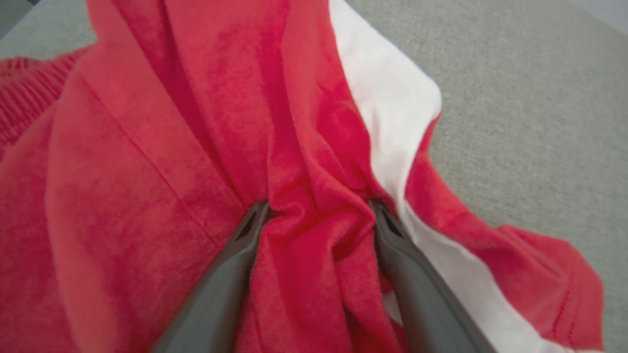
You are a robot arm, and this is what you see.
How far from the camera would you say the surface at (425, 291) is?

Approximately 6.1 centimetres.

